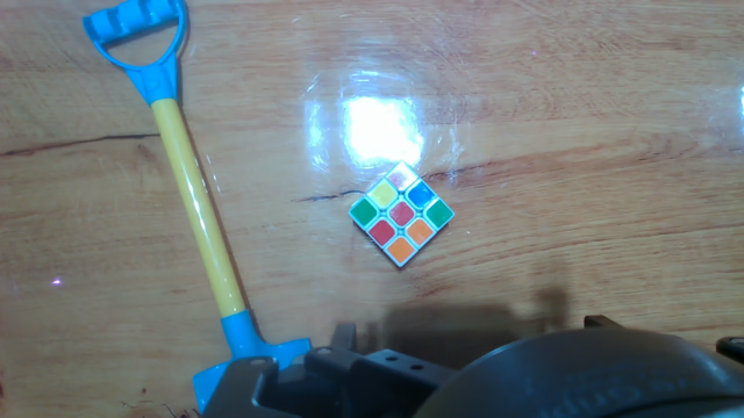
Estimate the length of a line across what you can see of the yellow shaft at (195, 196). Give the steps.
Physical size ≈ 17.2 cm
Edges: (163, 99), (233, 312)
Apparent size = √((233 − 163)² + (312 − 99)²) = 224 px
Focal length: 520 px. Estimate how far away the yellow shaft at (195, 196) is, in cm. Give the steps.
Depth = focal length × physical size ÷ apparent size = 520 × 17.2 ÷ 224 = 39.9 cm
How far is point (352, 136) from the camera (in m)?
0.43
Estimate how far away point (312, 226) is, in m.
0.43
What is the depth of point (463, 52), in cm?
42.6
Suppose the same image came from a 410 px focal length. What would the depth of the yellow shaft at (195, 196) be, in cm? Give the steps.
Depth = focal length × physical size ÷ apparent size = 410 × 17.2 ÷ 224 = 31.5 cm
